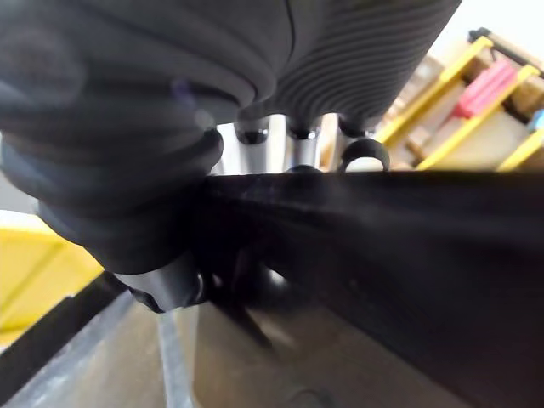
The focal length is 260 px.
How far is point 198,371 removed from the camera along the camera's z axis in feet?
0.289

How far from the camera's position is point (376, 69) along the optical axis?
0.233 ft

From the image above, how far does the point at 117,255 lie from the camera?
2.54 inches

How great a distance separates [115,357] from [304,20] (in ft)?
0.390

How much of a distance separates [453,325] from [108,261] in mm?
75

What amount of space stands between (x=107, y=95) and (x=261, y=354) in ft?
0.234

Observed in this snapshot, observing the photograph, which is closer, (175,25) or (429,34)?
(175,25)

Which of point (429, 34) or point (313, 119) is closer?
point (429, 34)

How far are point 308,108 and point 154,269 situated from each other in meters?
0.074

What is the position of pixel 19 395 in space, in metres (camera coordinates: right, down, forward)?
(-0.097, 0.072, 0.099)

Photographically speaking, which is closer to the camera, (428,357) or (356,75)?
(428,357)

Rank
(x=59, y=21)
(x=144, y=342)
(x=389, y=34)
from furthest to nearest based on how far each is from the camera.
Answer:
(x=144, y=342), (x=389, y=34), (x=59, y=21)

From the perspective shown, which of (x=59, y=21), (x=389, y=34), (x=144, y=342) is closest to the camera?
(x=59, y=21)

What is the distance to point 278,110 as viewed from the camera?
96 mm

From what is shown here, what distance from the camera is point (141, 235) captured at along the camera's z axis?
0.063 m

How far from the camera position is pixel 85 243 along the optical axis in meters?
0.061

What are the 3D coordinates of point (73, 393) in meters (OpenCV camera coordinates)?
(-0.066, 0.062, 0.088)

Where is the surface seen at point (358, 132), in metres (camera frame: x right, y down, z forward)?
(0.041, -0.036, 0.112)

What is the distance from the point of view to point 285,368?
0.068 m

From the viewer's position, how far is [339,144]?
123mm

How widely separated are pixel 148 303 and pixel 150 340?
0.077ft

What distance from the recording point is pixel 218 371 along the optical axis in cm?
8.4

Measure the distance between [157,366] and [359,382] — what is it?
2.67 inches
